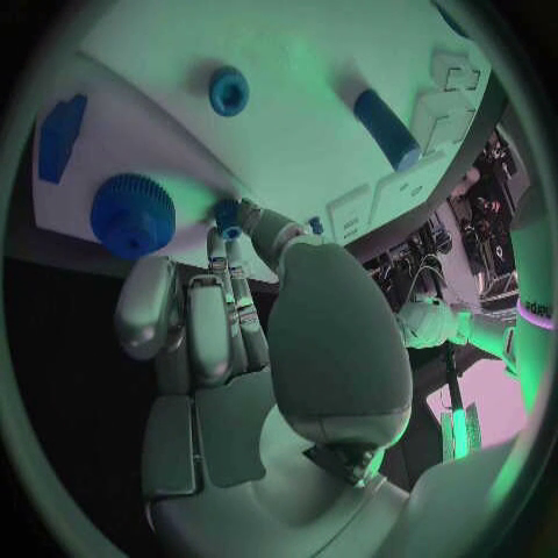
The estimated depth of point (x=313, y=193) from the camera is 135 mm.
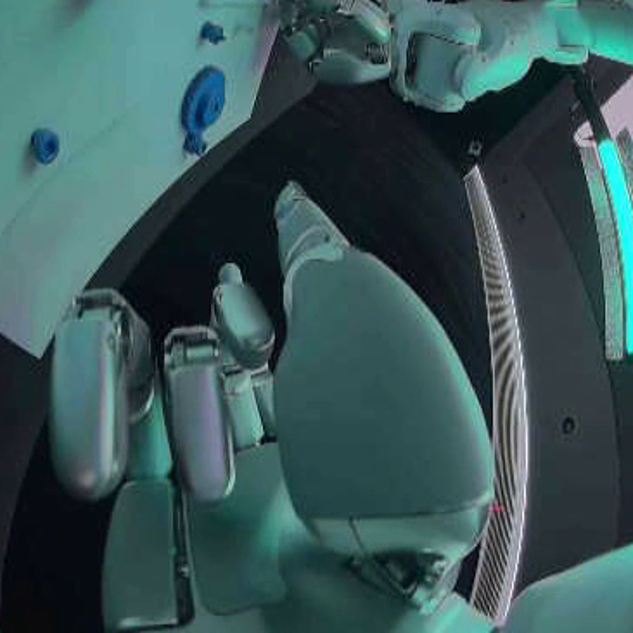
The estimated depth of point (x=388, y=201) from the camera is 1120 mm.
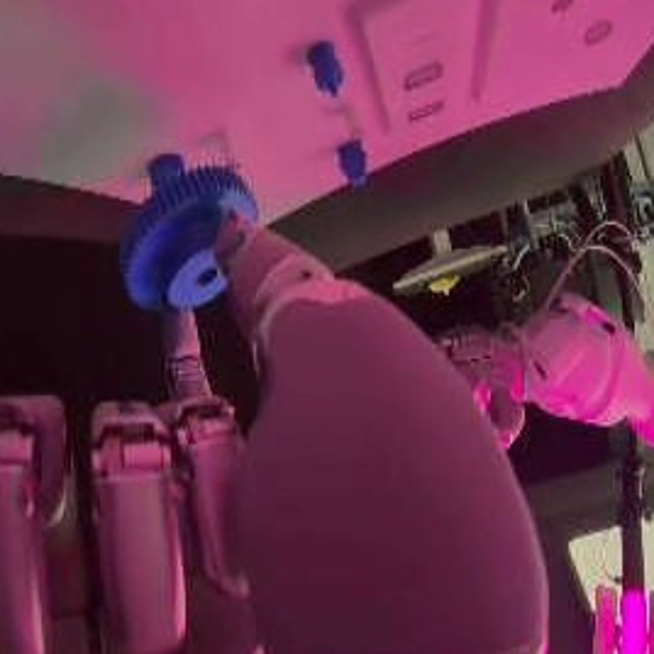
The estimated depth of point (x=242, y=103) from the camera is 155 mm.
